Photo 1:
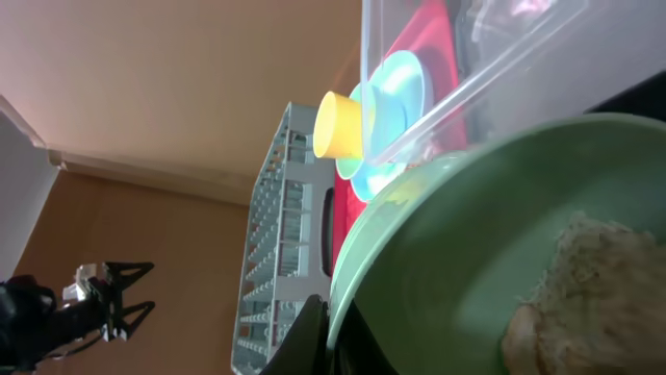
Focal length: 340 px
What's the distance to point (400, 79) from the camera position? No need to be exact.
Around 41 cm.
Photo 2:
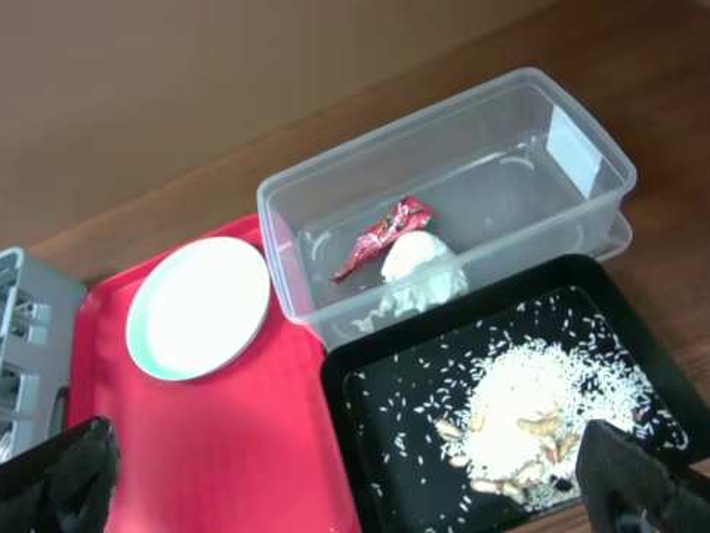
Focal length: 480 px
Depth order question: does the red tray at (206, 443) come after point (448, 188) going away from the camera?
no
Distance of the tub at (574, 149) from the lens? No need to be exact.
Close to 46 cm.
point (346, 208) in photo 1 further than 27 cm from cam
yes
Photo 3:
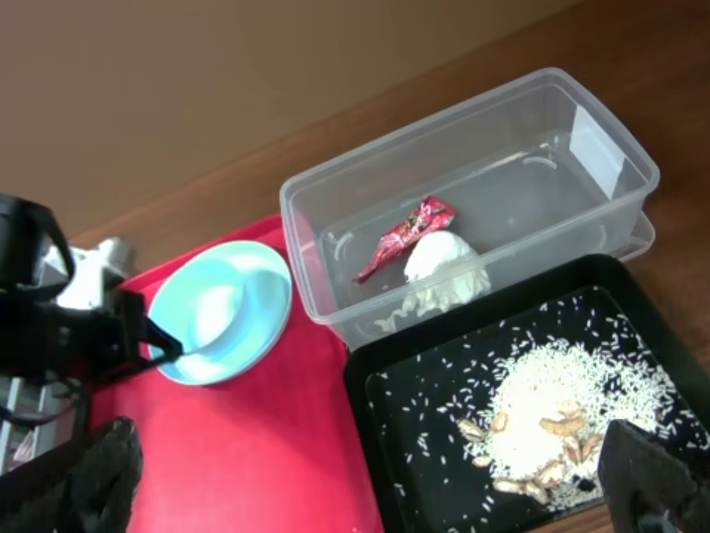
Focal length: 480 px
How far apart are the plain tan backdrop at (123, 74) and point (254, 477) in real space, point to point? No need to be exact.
Straight line: 50 cm.
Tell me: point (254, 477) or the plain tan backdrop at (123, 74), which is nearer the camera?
That's point (254, 477).
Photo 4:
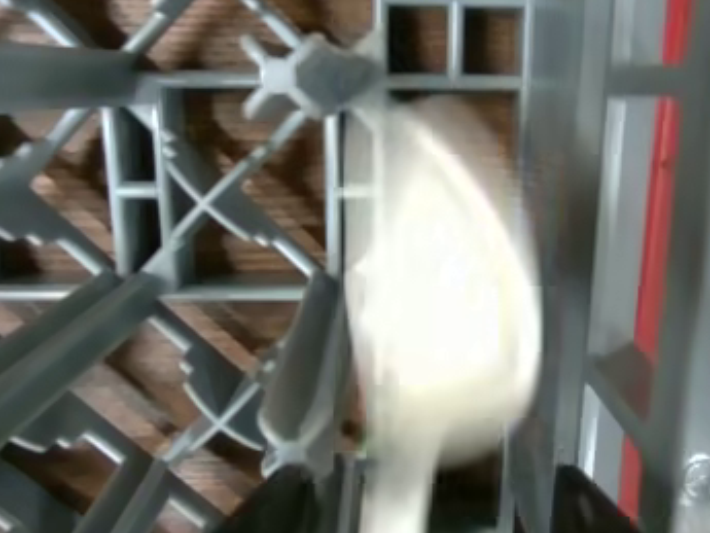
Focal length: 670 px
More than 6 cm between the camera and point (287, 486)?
yes
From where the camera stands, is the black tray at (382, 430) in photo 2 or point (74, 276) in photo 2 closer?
Looks like the black tray at (382, 430) in photo 2.
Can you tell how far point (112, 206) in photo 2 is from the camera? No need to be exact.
73 cm.
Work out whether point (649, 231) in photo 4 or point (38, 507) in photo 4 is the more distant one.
It's point (38, 507) in photo 4.
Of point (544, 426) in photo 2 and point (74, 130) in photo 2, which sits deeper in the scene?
The more distant is point (74, 130) in photo 2.
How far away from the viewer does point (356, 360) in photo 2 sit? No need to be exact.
Point (356, 360) in photo 2 sits about 46 cm away.
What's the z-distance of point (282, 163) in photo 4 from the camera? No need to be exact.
I'd say 17 cm.
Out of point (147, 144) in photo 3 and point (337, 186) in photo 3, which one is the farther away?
The farther one is point (147, 144) in photo 3.
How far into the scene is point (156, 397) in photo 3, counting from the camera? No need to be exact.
About 54 cm from the camera.
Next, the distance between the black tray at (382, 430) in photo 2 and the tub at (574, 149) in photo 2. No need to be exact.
Around 32 cm, point to point.
